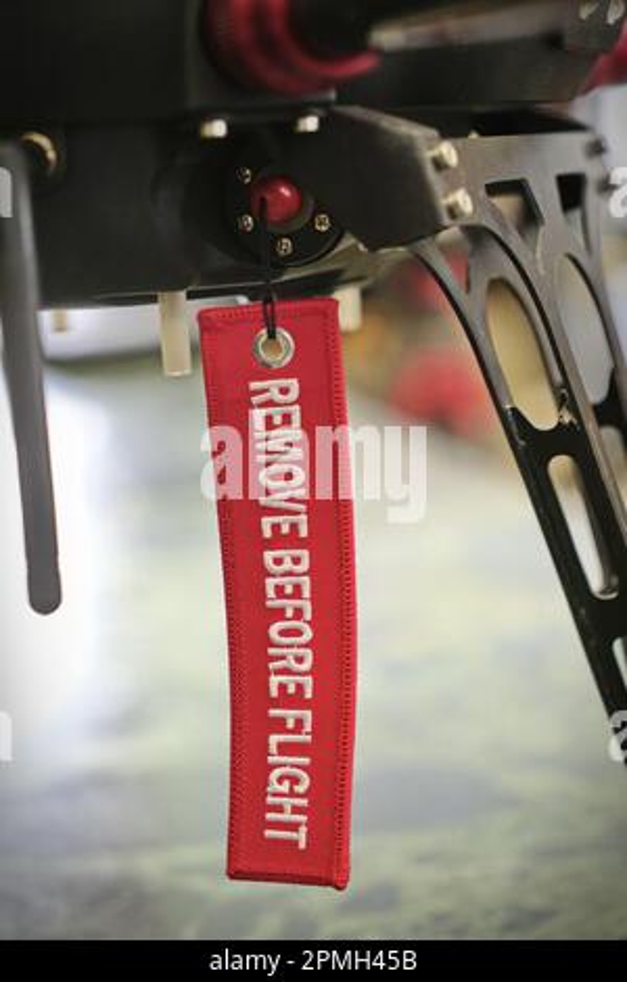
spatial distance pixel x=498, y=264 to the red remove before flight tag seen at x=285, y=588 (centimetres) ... 9.3
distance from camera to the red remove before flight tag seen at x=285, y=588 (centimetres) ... 49.7
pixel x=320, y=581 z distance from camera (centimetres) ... 49.7
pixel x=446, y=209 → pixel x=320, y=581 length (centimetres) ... 9.0
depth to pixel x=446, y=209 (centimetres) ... 46.1
